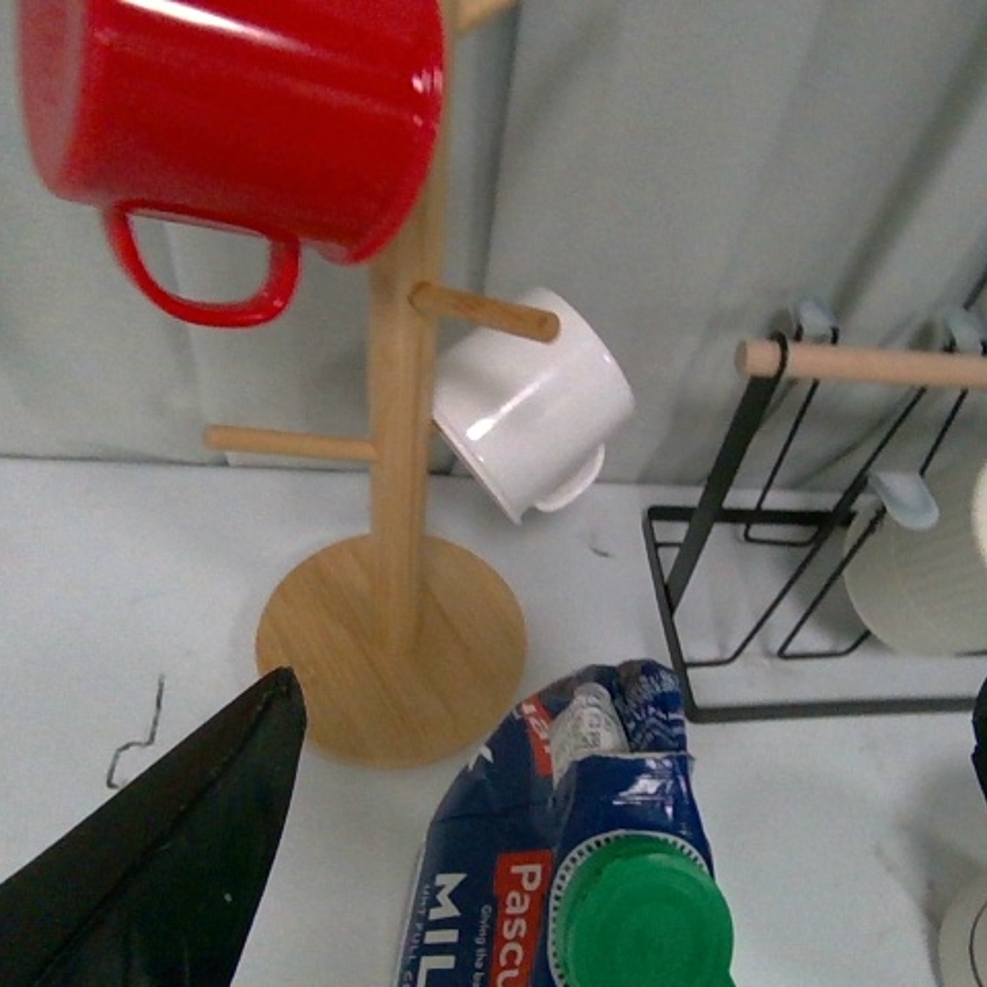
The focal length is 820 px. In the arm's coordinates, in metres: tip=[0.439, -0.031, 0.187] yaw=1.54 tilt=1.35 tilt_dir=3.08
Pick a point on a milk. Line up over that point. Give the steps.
Milk: at (578, 866)
Going straight down, the gripper lands at: (531, 885)
Gap right in the image ≈ 0.007 m
Gap up in the image ≈ 0.001 m
Image right, in the arm's axes = (cos(yaw), sin(yaw)) = (cos(1.54), sin(1.54)) = (0.031, 1.000)
Image up, in the arm's axes = (-sin(yaw), cos(yaw)) = (-1.000, 0.031)
Move = gap right × image right + gap up × image up = 0.007 × (0.031, 1.000) + 0.001 × (-1.000, 0.031) = (-0.001, 0.007) m
Goal = tip + move = (0.439, -0.031) + (-0.001, 0.007) = (0.438, -0.024) m
Length of the move = √((-0.001)² + 0.007²) = 0.007 m
Lined up to begin with (within 0.02 m)? 0.007 < 0.02, so yes
